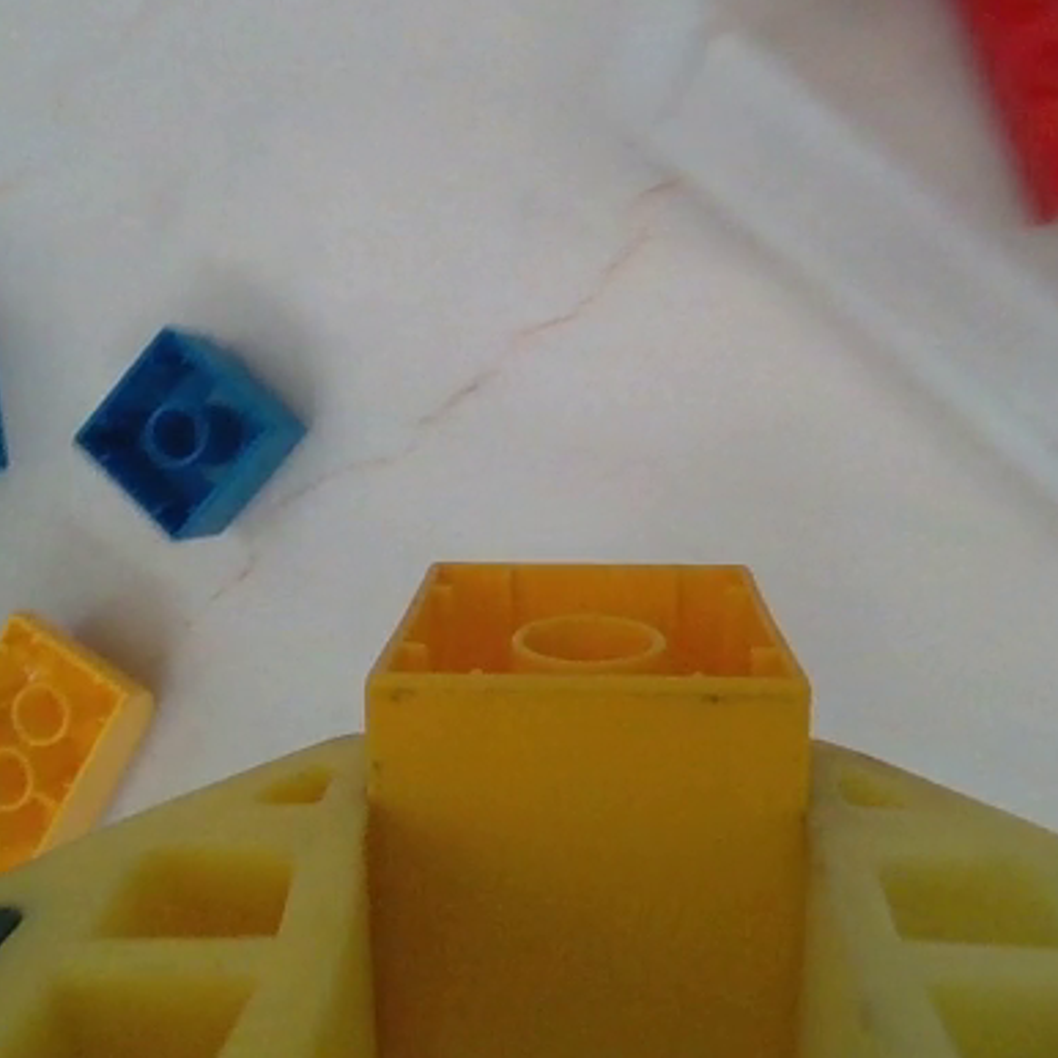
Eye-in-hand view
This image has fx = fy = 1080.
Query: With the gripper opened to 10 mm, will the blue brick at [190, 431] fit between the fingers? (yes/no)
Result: no
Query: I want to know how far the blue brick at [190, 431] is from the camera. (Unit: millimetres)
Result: about 222 mm
